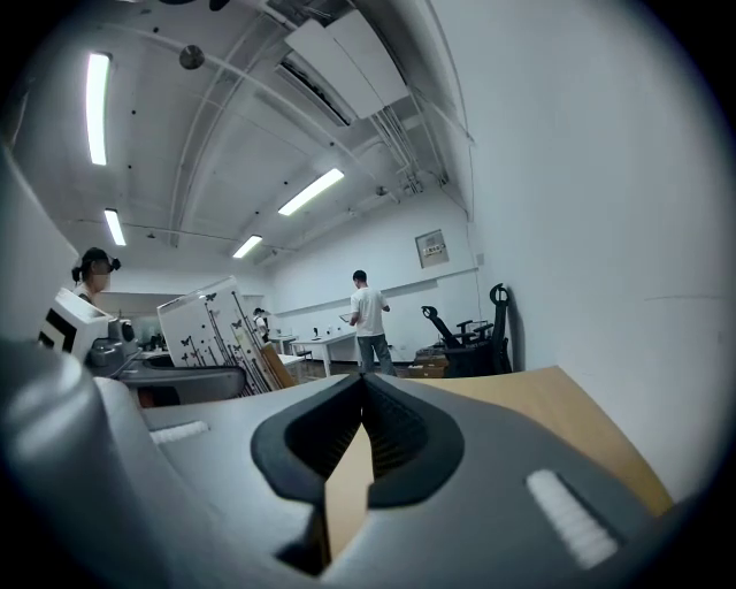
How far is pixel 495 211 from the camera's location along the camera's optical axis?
0.995m

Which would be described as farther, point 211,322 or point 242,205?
point 242,205

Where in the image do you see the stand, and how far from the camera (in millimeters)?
[213,323], 150 millimeters

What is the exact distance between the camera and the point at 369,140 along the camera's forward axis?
1.757 meters

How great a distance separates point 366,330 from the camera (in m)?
2.224

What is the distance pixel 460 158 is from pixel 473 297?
1814mm

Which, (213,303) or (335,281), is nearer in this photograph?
(213,303)

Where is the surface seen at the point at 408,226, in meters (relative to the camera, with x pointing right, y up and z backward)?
(0.764, 1.058, -2.834)

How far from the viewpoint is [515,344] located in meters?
1.144

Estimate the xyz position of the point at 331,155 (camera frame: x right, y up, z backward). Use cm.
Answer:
(-44.5, 182.7, -205.5)

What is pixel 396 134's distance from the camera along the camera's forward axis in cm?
162.8

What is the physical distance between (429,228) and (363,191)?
1.296m

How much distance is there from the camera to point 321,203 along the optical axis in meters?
3.018

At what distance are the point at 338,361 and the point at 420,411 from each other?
405.8 cm

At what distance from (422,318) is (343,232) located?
7.640 ft

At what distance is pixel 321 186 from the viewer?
2.022m

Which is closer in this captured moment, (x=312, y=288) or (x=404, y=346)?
(x=404, y=346)

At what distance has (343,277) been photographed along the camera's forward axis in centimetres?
361.0
